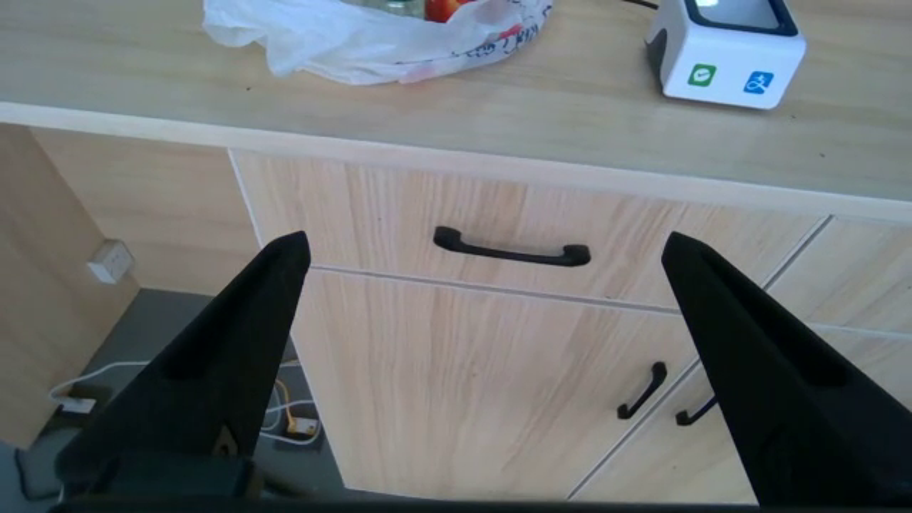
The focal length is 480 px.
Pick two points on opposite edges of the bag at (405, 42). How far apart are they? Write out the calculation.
True size ≈ 23.7 cm
Endpoints: (220, 42), (525, 42)
Size in the image = 525 − 220 = 305 px
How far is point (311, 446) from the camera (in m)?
1.11
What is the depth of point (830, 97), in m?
0.41
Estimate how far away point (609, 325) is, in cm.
44.6
